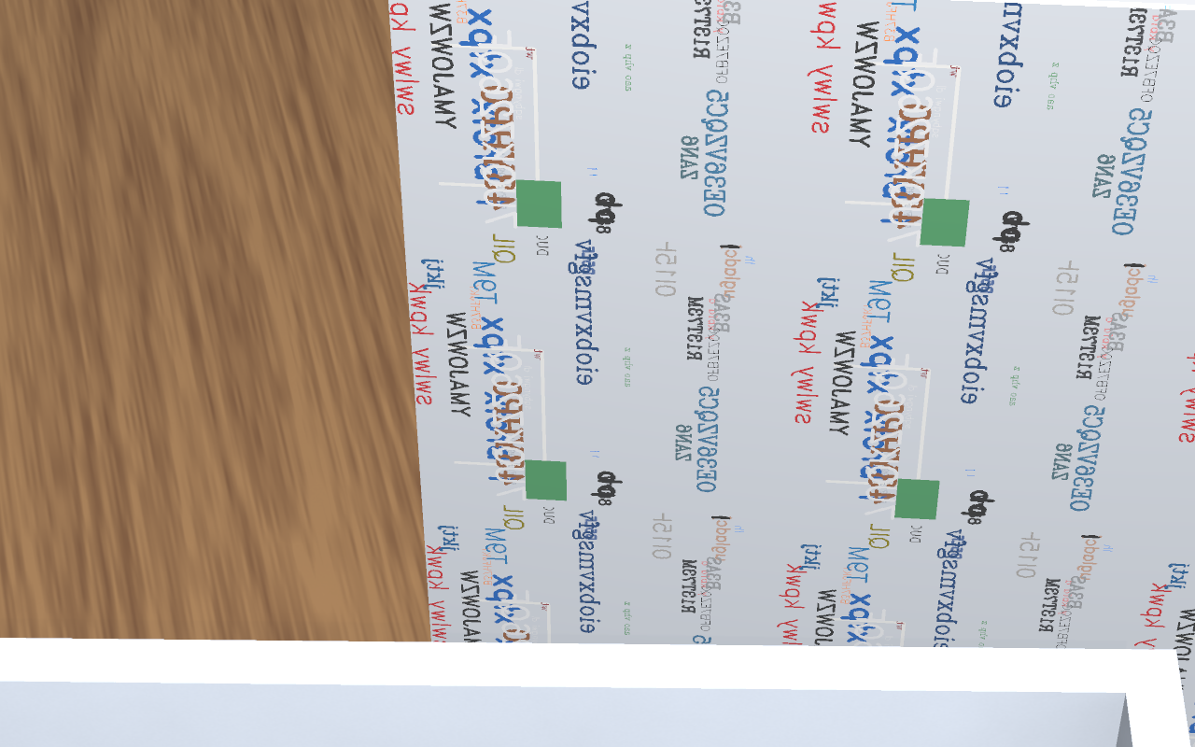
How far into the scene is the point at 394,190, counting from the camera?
approx. 104 centimetres
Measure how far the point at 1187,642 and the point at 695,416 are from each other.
approx. 14 centimetres
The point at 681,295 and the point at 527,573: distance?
approx. 10 centimetres
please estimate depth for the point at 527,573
approx. 75 centimetres
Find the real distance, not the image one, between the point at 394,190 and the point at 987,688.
approx. 42 centimetres
